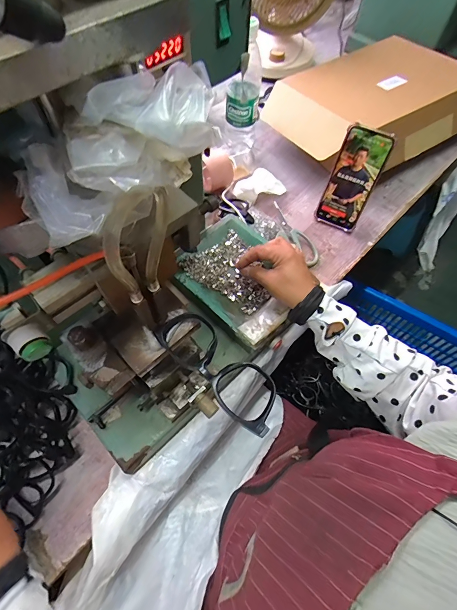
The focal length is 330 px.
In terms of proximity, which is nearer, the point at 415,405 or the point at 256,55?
the point at 415,405

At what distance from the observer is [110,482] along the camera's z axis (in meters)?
0.411

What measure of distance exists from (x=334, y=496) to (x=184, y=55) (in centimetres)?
35.2

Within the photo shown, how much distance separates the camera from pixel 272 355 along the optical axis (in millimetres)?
525

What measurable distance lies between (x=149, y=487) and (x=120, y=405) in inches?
4.27

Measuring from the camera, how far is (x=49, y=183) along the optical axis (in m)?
0.147

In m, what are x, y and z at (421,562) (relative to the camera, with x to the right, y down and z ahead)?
(0.117, 0.156, 0.201)

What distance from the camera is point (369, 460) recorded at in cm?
27.5

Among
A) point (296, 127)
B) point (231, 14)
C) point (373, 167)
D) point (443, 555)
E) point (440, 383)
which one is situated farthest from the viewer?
point (296, 127)

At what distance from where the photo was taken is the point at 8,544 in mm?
281

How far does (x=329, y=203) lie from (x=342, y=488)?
502 mm

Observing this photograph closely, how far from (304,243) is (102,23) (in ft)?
1.713

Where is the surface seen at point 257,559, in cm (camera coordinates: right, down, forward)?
(2.2, 19.6, 25.5)

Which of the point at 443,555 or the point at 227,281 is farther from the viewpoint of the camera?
the point at 227,281

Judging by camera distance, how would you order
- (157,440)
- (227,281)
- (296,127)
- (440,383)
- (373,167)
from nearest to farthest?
(440,383), (157,440), (227,281), (373,167), (296,127)

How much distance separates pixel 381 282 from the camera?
1499 millimetres

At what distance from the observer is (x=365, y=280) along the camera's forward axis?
149.9cm

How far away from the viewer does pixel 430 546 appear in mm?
205

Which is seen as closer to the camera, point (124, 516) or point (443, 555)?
point (443, 555)

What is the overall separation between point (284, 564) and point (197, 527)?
297mm

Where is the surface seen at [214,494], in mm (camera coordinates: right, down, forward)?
(-22, 299, 524)

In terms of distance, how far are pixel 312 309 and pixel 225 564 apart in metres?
0.312

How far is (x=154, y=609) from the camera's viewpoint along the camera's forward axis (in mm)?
425
